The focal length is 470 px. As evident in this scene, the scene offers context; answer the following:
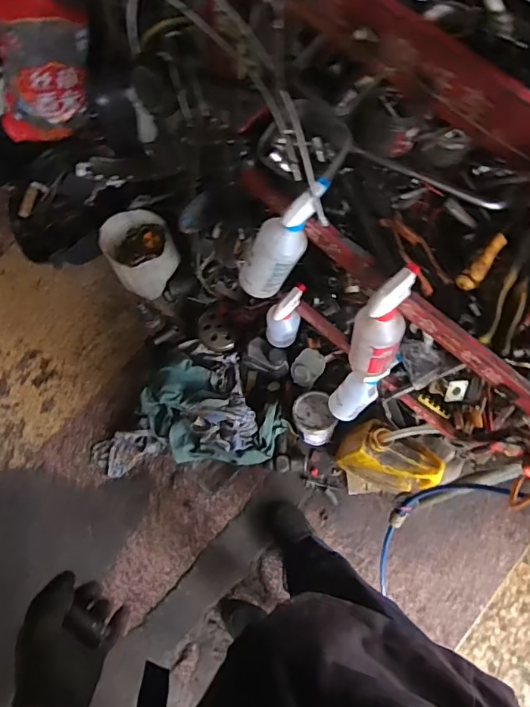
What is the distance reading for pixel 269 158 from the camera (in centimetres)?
69.6

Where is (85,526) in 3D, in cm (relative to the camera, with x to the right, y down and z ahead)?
(-47.7, 46.1, 126.2)

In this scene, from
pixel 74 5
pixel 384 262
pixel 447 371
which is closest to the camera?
pixel 384 262

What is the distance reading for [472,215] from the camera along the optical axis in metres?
0.70

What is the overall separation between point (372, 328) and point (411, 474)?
1.674 ft

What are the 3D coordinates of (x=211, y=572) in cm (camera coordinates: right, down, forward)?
(-14.4, 59.3, 128.1)

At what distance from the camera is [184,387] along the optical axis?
1.28 m

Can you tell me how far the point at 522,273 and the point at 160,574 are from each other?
114.0 cm

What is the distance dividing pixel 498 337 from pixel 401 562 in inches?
35.35

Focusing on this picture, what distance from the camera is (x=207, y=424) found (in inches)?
49.41

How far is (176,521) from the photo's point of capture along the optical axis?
131.8 cm

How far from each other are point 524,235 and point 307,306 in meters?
0.43

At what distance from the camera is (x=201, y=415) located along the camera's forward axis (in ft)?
4.11

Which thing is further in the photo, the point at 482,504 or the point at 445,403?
the point at 482,504

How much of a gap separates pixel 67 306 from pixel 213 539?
839mm

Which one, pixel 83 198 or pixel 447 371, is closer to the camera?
pixel 447 371

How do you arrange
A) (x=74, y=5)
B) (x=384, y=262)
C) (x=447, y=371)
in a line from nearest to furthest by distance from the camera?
(x=384, y=262) → (x=447, y=371) → (x=74, y=5)

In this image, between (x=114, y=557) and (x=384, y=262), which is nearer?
(x=384, y=262)

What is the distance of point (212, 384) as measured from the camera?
1.30 metres

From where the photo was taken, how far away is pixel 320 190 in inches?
26.02

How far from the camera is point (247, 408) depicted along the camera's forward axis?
127.7 cm

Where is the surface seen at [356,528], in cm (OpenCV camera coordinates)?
(25.7, 49.0, 132.2)

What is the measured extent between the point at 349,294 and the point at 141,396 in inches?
26.43
